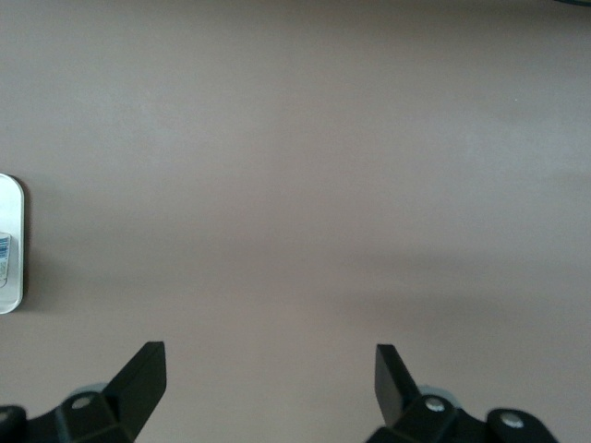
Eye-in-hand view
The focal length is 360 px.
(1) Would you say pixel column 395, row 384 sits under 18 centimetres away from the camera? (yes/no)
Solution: yes
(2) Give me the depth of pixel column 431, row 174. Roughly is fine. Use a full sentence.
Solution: From the viewpoint of this photo, pixel column 431, row 174 is 54 centimetres away.
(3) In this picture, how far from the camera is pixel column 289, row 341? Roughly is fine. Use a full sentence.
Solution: The distance from the camera to pixel column 289, row 341 comes out to 58 centimetres.
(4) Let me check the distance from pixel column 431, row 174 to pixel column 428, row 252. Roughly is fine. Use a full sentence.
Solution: In the real scene, pixel column 431, row 174 and pixel column 428, row 252 are separated by 12 centimetres, point to point.
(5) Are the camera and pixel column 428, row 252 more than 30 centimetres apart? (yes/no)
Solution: yes
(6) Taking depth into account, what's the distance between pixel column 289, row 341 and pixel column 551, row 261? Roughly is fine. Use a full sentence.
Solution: A straight line from pixel column 289, row 341 to pixel column 551, row 261 would be 44 centimetres long.
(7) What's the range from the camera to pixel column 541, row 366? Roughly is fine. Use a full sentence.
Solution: The depth of pixel column 541, row 366 is 59 centimetres.
